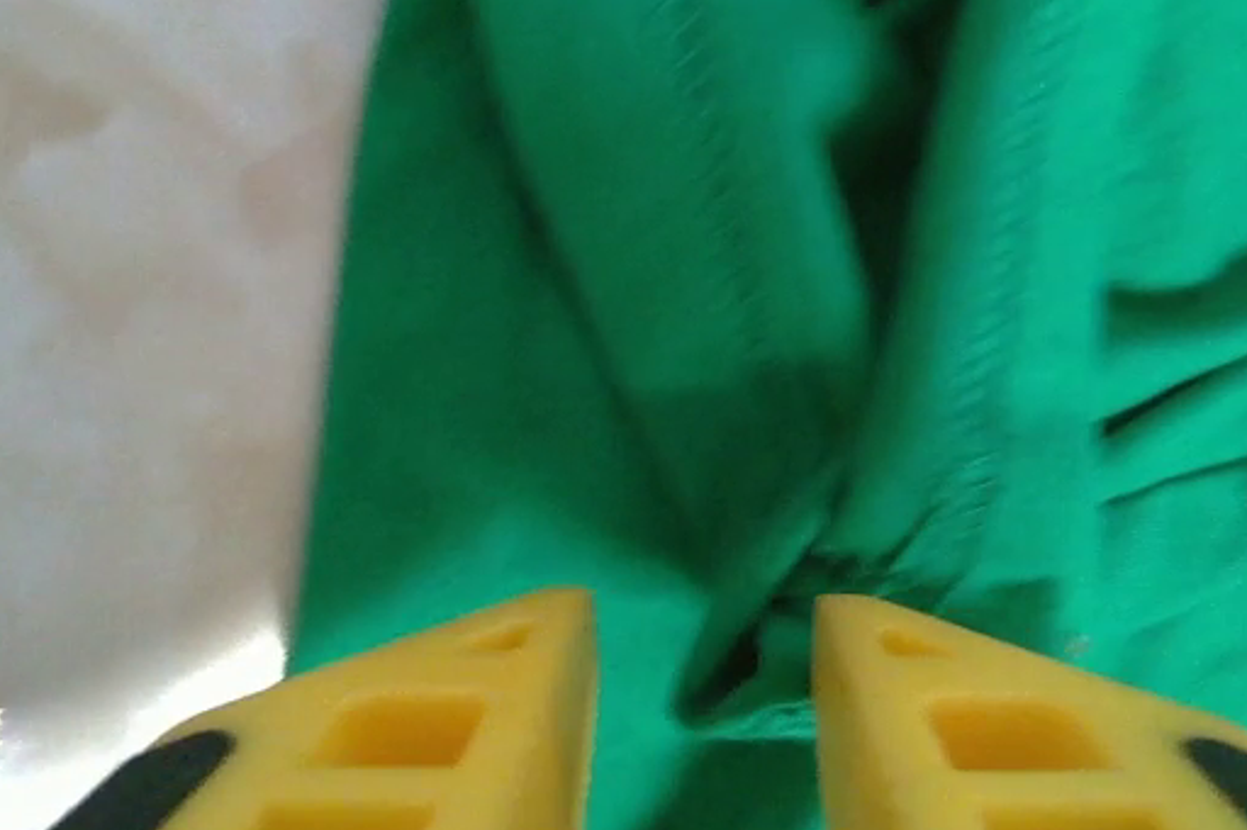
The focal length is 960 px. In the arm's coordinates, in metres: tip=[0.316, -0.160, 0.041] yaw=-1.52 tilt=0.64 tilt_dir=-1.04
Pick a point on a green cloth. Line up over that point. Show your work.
Green cloth: at (960, 220)
Going straight down, the gripper lands at: (616, 567)
Gap right in the image ≈ 0.028 m
Gap up in the image ≈ 0.040 m
Image right, in the arm's axes = (cos(yaw), sin(yaw)) = (cos(-1.52), sin(-1.52)) = (0.051, -0.999)
Image up, in the arm's axes = (-sin(yaw), cos(yaw)) = (0.999, 0.051)
Move = gap right × image right + gap up × image up = 0.028 × (0.051, -0.999) + 0.040 × (0.999, 0.051) = (0.041, -0.026) m
New position = tip + move = (0.316, -0.160) + (0.041, -0.026) = (0.357, -0.186) m
Distance to move = √(0.041² + (-0.026)²) = 0.049 m
Lined up already (within 0.02 m)? 0.049 ≥ 0.02, so no
